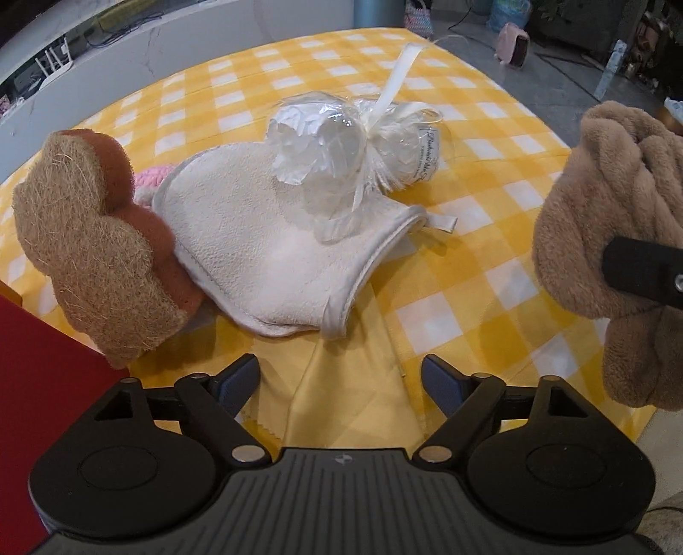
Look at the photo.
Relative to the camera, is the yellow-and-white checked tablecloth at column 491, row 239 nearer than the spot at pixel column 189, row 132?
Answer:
Yes.
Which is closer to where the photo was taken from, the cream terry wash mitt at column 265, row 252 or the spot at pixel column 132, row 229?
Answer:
The spot at pixel column 132, row 229.
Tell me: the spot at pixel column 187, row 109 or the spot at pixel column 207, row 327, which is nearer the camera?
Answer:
The spot at pixel column 207, row 327.
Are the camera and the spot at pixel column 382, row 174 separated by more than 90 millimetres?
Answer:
Yes.
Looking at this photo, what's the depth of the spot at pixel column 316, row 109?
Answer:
135 millimetres.
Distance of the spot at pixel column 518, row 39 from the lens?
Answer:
1033 millimetres.
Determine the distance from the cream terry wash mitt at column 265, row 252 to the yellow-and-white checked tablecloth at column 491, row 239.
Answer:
140 millimetres.
